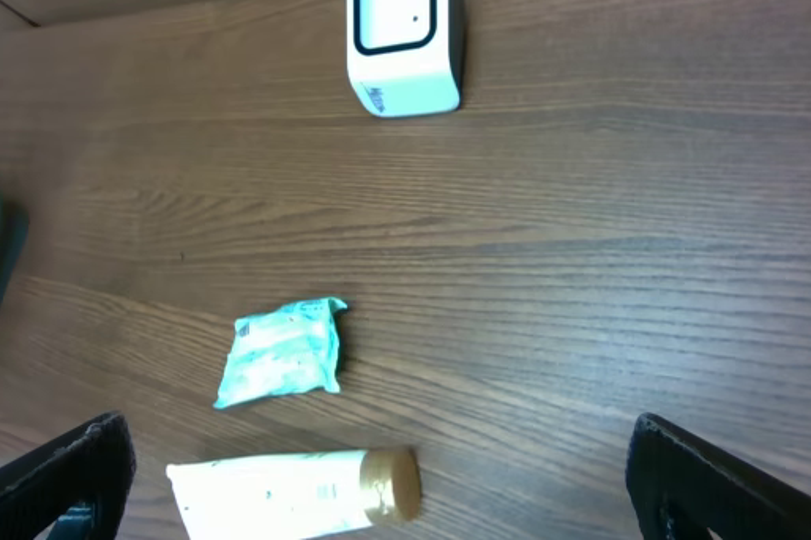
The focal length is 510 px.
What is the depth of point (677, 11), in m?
0.388
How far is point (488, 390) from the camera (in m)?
0.369
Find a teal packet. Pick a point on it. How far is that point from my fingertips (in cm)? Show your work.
Where the fingertips would meet: pixel (376, 441), depth ≈ 9.5 cm
Teal packet: pixel (284, 349), depth ≈ 41.5 cm
Forward = object depth − fingertip depth = 41.5 − 9.5 = 32.0 cm
Right of the fingertips ≈ -7.5 cm
Down from the fingertips ≈ 4.3 cm
Distance = √(forward² + right² + down²) = √(32.0² + (-7.5)² + 4.3²) = 33.1 cm
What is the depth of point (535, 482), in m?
0.341
